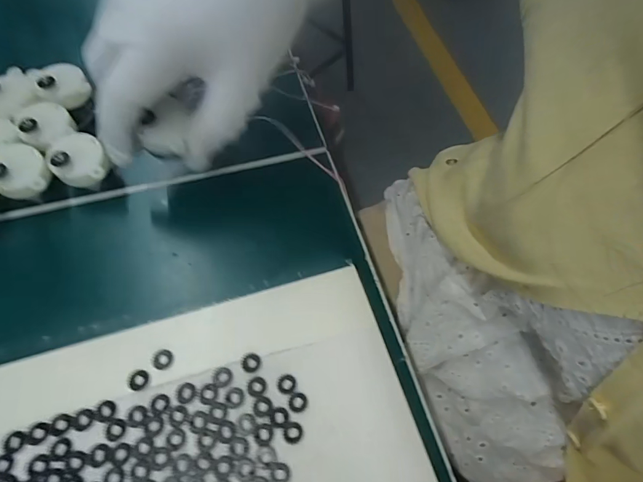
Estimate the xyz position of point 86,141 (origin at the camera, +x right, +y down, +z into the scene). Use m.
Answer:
(-0.147, -0.062, 0.263)

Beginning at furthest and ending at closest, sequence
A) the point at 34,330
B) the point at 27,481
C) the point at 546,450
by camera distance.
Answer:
the point at 546,450
the point at 34,330
the point at 27,481

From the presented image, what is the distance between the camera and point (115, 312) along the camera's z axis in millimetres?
240

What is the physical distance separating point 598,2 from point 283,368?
0.238m

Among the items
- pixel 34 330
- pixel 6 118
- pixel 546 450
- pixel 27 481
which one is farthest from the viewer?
pixel 546 450

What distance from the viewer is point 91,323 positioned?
0.776ft

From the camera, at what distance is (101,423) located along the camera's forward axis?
0.693 ft

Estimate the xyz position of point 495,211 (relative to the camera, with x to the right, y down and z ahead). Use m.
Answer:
(0.113, -0.019, 0.260)

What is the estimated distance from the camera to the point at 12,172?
0.251m

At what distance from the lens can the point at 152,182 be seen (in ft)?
0.926

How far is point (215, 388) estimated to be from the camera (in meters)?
0.219

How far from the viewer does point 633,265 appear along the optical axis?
18.8cm

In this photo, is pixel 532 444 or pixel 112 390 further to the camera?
pixel 532 444

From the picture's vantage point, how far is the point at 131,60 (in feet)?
0.664

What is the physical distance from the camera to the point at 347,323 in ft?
0.784

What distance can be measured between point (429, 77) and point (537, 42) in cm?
123.3

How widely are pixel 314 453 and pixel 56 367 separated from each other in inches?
5.69

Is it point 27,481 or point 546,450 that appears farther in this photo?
point 546,450

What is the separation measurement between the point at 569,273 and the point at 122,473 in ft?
0.821

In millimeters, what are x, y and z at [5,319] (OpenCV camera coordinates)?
(-177, 44, 238)

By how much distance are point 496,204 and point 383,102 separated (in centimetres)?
120.6

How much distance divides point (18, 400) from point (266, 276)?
140 mm

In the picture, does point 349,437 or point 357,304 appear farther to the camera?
point 357,304
